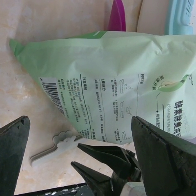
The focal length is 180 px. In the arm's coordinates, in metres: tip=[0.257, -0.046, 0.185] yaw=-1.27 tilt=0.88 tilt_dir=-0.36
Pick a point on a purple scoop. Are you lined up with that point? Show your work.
Purple scoop: at (117, 16)
Going straight down, the gripper lands at: (15, 91)
Gap right in the picture ≈ 0.173 m
Gap up in the picture ≈ 0.126 m
Picture right, in the arm's axes = (cos(yaw), sin(yaw)) = (cos(-1.27), sin(-1.27)) = (0.296, -0.955)
Picture up, in the arm's axes = (-sin(yaw), cos(yaw)) = (0.955, 0.296)
Move = gap right × picture right + gap up × picture up = 0.173 × (0.296, -0.955) + 0.126 × (0.955, 0.296) = (0.172, -0.128) m
New position = tip + move = (0.257, -0.046) + (0.172, -0.128) = (0.429, -0.174) m
Distance to move = √(0.172² + (-0.128)²) = 0.214 m
Lined up (within 0.02 m)? 0.214 ≥ 0.02, so no
